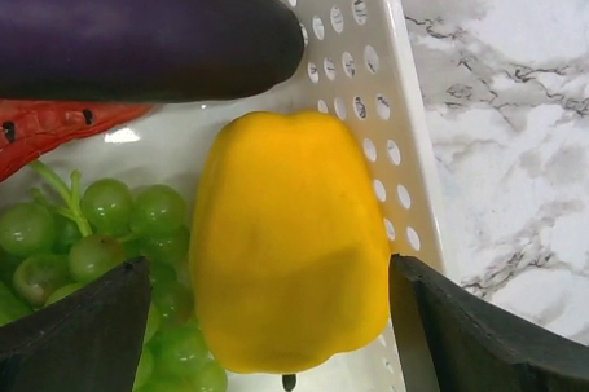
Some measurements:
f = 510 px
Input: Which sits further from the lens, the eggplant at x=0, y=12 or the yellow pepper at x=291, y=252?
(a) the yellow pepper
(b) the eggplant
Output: (a) the yellow pepper
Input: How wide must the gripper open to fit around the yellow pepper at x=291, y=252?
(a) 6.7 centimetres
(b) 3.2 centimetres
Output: (a) 6.7 centimetres
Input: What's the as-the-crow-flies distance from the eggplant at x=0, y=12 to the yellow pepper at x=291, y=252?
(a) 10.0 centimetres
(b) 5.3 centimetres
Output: (a) 10.0 centimetres
